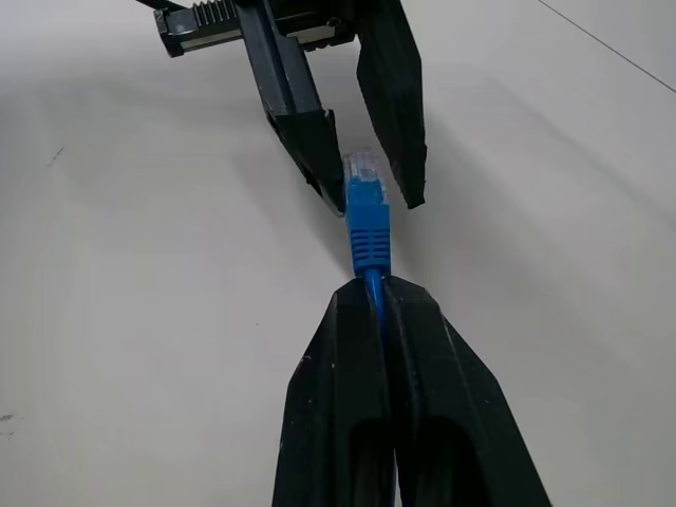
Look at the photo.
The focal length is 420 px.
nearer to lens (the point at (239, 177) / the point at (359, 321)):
point at (359, 321)
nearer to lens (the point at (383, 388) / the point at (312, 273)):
point at (383, 388)
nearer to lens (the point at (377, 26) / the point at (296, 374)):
point at (296, 374)
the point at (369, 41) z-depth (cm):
13
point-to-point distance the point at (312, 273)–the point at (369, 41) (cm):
9
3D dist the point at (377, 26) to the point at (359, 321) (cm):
10
